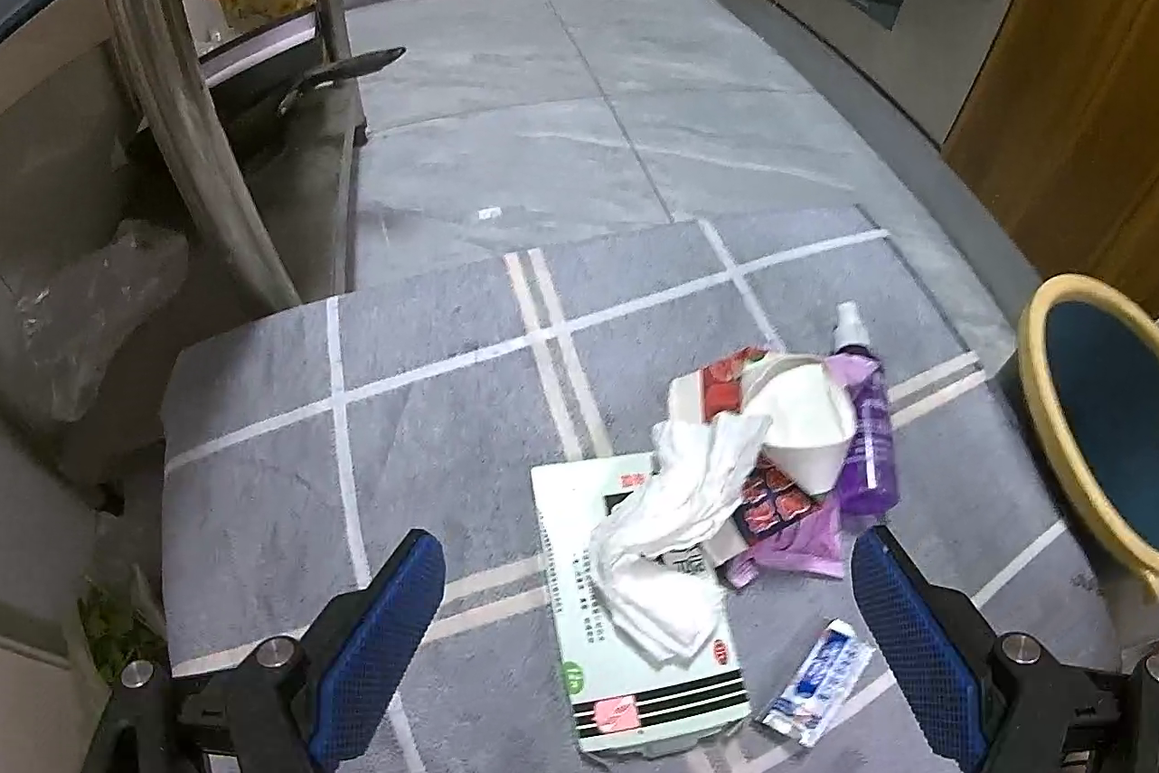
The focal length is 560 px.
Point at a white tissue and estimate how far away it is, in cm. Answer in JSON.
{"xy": [667, 608], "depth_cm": 20.5}
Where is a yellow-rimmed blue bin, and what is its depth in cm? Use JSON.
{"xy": [1105, 412], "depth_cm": 40.8}
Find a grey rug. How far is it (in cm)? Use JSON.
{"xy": [326, 428], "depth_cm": 25.5}
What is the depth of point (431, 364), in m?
0.284
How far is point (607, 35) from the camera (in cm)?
100.7
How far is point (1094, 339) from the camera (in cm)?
38.0
